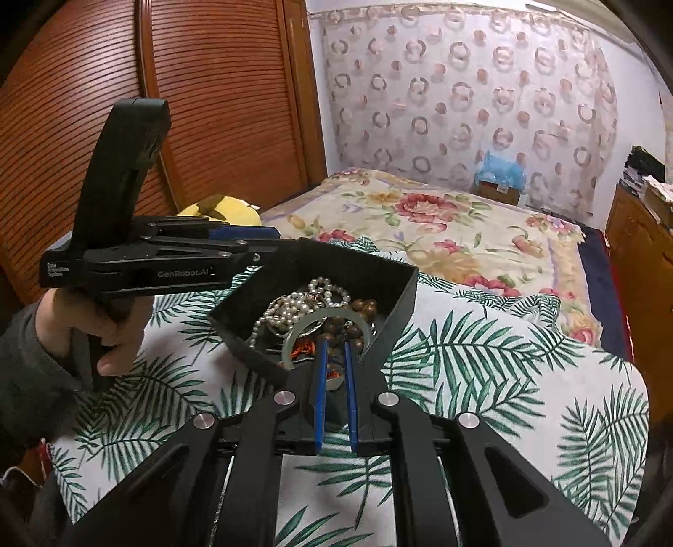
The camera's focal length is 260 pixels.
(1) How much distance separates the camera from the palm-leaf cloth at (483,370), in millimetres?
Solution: The depth is 181 millimetres.
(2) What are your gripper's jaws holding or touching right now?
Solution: They look empty, reaching in front of the dark box of jewelry, though I can't tell if they're touching it.
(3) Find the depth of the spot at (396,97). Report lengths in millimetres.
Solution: 1540 millimetres, roughly.
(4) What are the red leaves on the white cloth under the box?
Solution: The leaves are green, not red; they look like palm leaves.
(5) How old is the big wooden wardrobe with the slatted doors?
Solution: I can't tell its age from a photo.
